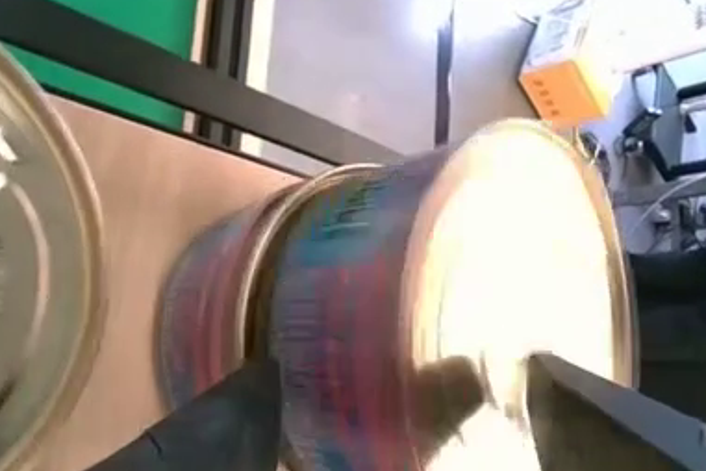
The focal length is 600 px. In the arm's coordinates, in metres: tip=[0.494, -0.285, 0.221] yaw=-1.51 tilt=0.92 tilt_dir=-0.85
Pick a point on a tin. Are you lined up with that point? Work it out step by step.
Tin: at (493, 332)
Where the gripper would land if lowered vertically: (417, 380)
Offset right in the picture ≈ 0.008 m
Offset up in the picture ≈ 0.009 m
Picture right, in the arm's axes = (cos(yaw), sin(yaw)) = (cos(-1.51), sin(-1.51)) = (0.061, -0.998)
Picture up, in the arm's axes = (-sin(yaw), cos(yaw)) = (0.998, 0.061)
Move = offset right · picture right + offset up · picture up = 0.008 · (0.061, -0.998) + 0.009 · (0.998, 0.061) = (0.009, -0.007) m
Goal = tip + move = (0.494, -0.285) + (0.009, -0.007) = (0.503, -0.292) m
Length of the move = √(0.009² + (-0.007)²) = 0.011 m
Lined up (within 0.02 m)? 0.011 < 0.02, so yes
